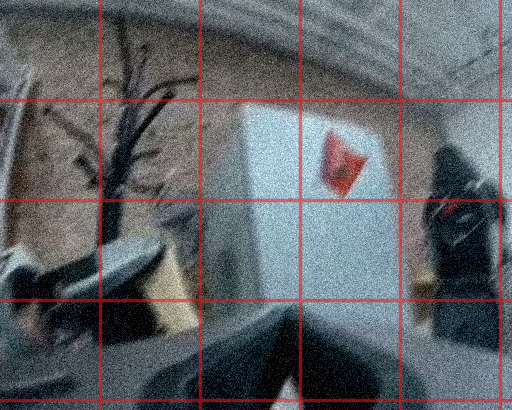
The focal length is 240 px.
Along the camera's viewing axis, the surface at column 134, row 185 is 54.7 centimeters out.
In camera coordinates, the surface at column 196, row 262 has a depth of 104.2 centimeters.
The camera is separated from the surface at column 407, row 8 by 139.8 centimeters.
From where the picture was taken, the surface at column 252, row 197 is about 51.1 centimeters away.
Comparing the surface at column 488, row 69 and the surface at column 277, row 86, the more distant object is the surface at column 488, row 69.
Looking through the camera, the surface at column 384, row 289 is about 60.3 centimeters away.
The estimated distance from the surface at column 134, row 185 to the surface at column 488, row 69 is 348.1 centimeters.
